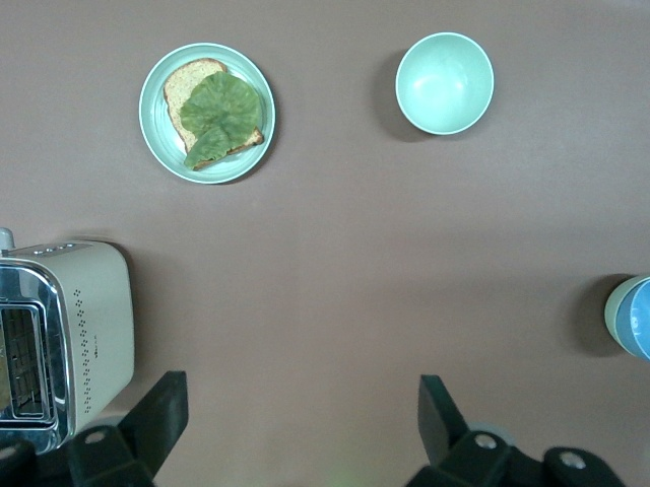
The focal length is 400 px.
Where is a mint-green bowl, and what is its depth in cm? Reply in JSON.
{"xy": [445, 75], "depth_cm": 57.6}
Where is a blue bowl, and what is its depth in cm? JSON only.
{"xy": [633, 317], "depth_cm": 55.6}
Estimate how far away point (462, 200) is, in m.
0.614
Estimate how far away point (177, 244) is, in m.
0.626
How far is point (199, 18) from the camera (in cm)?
57.4
